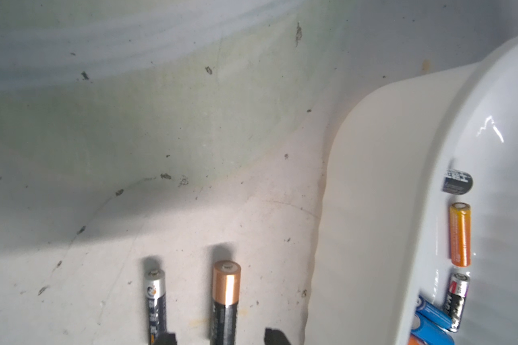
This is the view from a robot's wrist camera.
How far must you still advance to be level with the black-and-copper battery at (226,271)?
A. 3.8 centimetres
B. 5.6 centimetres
A. 3.8 centimetres
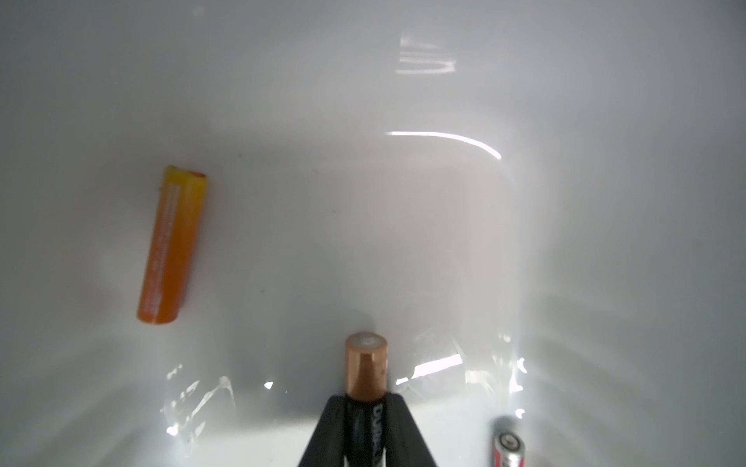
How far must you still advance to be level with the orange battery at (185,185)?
0.8 centimetres
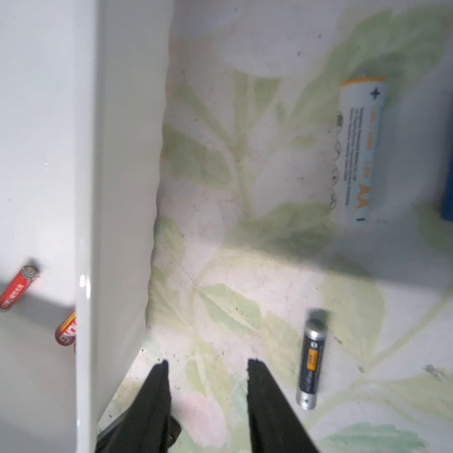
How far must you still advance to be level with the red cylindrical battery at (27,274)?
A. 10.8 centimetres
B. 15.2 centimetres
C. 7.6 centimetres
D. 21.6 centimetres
C. 7.6 centimetres
